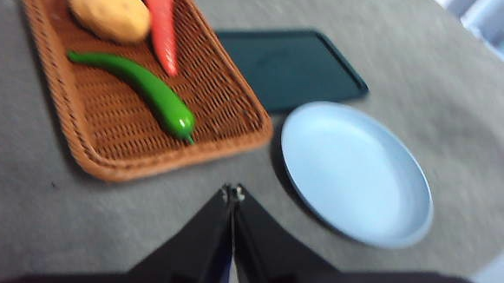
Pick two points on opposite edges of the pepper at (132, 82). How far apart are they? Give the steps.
Actual size ≈ 14.1 cm
Edge pixels: (92, 52), (194, 128)
Apparent size = √((194 − 92)² + (128 − 52)²) = 127 px
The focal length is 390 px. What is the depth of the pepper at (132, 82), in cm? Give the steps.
Distance = focal length × actual size ÷ apparent size = 390 × 14.1 ÷ 127 = 43.3 cm
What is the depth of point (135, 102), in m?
0.43
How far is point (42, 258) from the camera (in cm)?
30.5
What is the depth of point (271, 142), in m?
0.47
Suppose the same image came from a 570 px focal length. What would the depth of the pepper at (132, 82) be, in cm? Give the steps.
Distance = focal length × actual size ÷ apparent size = 570 × 14.1 ÷ 127 = 63.3 cm
